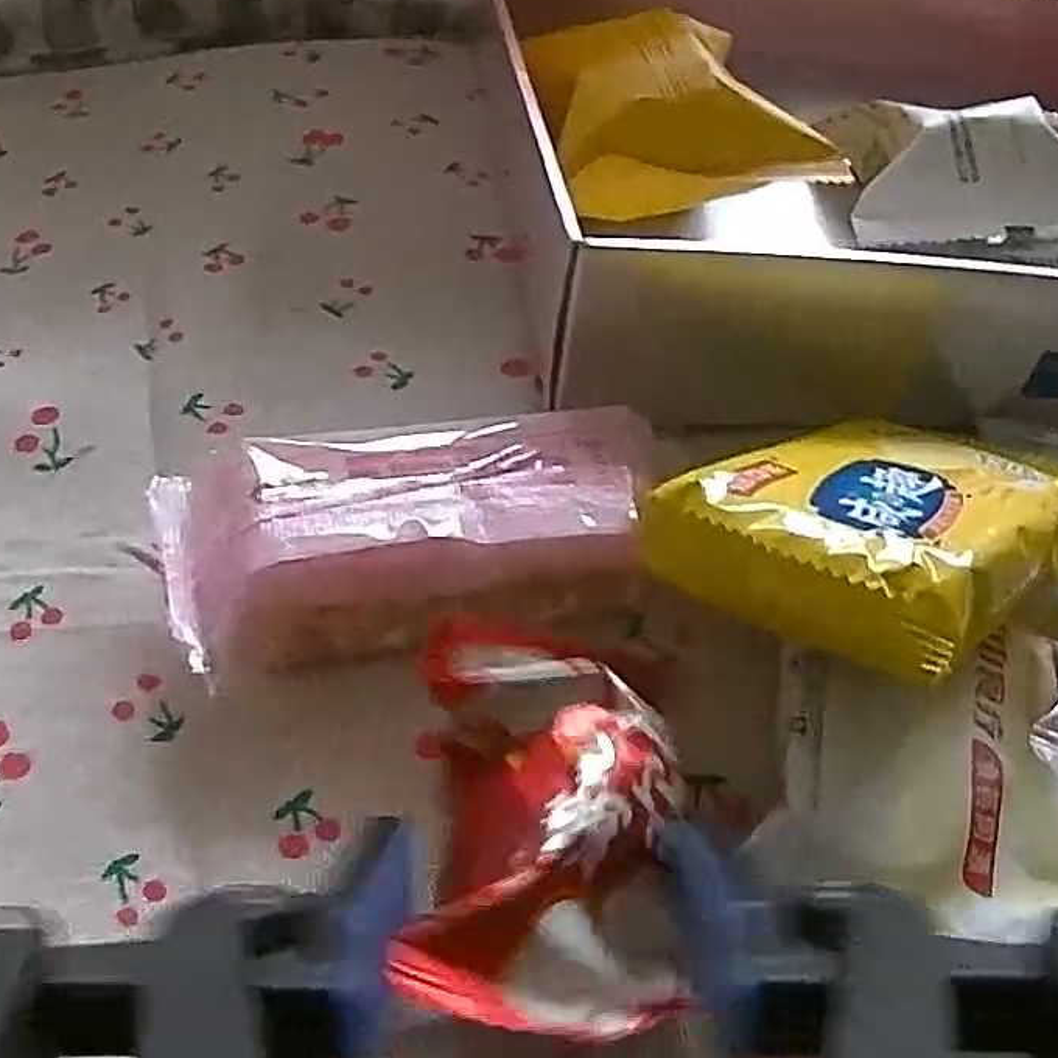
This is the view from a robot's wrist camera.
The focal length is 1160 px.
To reach the yellow biscuit bag at (x=876, y=545) from the image centre, should the gripper move towards or away from the image's left edge?

Away from

Sweeping sideways from the photo's centre, which direction gets you to the edge without ever passing the pink wafer pack, left or right?

Right

Using clock directions with 12 straight ahead, is the pink wafer pack nearer 9 o'clock or 3 o'clock for someone in front of the camera facing it?

3 o'clock

To hold on to the part of the yellow biscuit bag at (x=876, y=545) with a single half-width crop, which side should I cut away, left or right?

Left

If each object's y is its pixel distance from the top edge of the image, which is nearer zero, the crinkly red snack packet at (x=548, y=931) or the pink wafer pack?

The pink wafer pack

